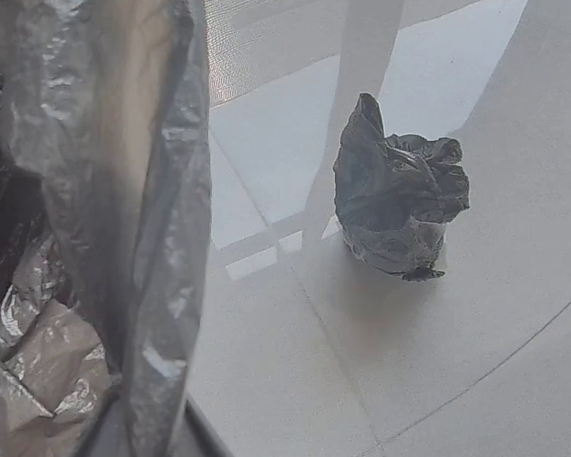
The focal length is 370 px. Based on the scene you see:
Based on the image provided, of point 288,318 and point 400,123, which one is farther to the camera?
point 400,123

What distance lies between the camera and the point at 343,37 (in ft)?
1.657

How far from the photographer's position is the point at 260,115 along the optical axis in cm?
44.6

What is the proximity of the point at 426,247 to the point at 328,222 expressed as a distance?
0.409ft

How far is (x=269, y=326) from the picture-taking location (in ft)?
1.159

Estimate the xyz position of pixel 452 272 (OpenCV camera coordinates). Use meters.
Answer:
(0.168, 0.044, 0.382)

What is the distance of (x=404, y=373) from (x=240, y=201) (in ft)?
0.761

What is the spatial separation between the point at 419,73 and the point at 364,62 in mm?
73

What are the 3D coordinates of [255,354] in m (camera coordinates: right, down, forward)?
(-0.023, 0.114, 0.342)

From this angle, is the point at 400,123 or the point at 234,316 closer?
the point at 234,316

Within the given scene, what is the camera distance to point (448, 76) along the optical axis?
48.1cm

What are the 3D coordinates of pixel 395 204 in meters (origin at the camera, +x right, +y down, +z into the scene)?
(0.077, -0.015, 0.268)

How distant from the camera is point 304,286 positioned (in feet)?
1.216

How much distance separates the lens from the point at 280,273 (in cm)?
37.3

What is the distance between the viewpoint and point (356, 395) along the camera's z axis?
33.5 centimetres

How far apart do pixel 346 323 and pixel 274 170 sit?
0.577 ft

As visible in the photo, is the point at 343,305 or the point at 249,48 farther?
the point at 249,48

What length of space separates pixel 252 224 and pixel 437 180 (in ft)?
0.630

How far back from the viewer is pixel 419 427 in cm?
32.7

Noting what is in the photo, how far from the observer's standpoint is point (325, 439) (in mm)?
319

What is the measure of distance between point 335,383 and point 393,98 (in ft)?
1.081
